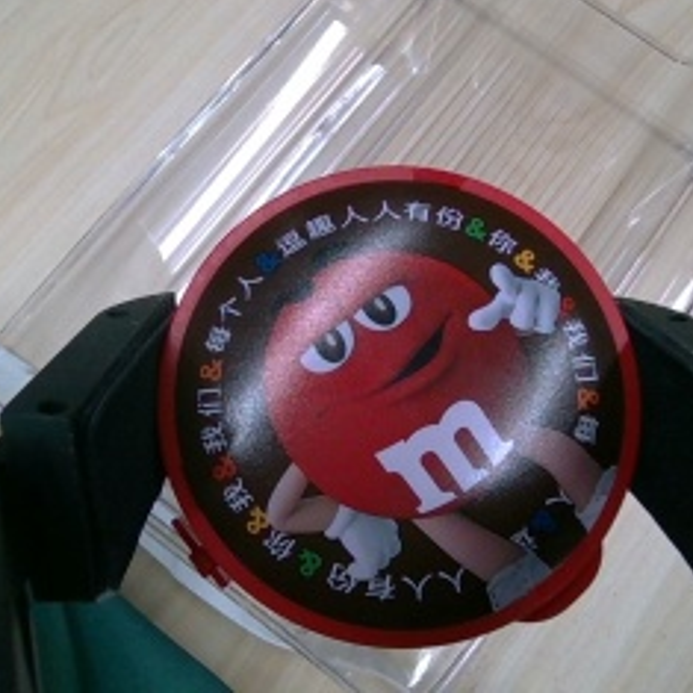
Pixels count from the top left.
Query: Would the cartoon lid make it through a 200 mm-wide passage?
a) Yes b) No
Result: a
